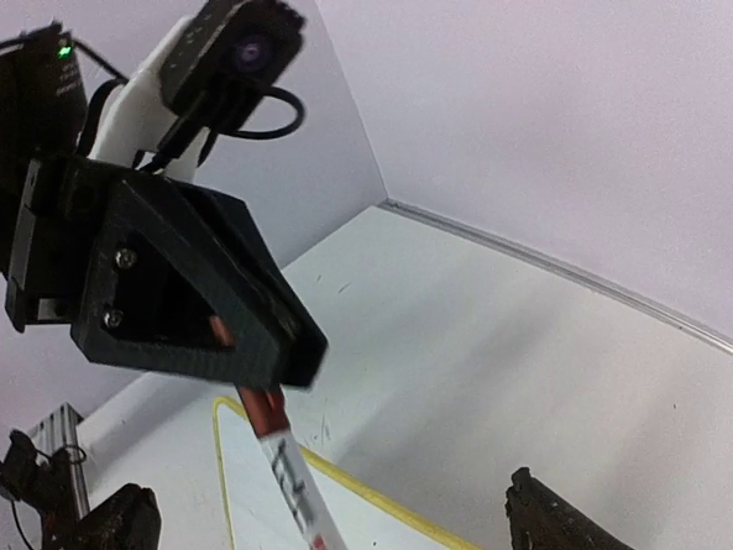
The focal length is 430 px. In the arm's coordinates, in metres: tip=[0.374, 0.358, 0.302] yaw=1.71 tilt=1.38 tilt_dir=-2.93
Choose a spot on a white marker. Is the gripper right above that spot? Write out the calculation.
White marker: pixel (300, 495)
Spot straight below the gripper: below the image
Offset right in the image: about -0.015 m
Offset up in the image: about 0.012 m
Image right, in the arm's axes = (cos(yaw), sin(yaw)) = (cos(1.71), sin(1.71)) = (-0.139, 0.990)
Image up, in the arm's axes = (-sin(yaw), cos(yaw)) = (-0.990, -0.139)
Move = offset right * image right + offset up * image up = -0.015 * (-0.139, 0.990) + 0.012 * (-0.990, -0.139) = (-0.010, -0.017) m
Target = tip + move = (0.374, 0.358) + (-0.010, -0.017) = (0.364, 0.341) m
Length of the move = sqrt((-0.010)^2 + (-0.017)^2) = 0.01972 m
Lined up (within 0.02 m)? 0.01972 < 0.02, so yes
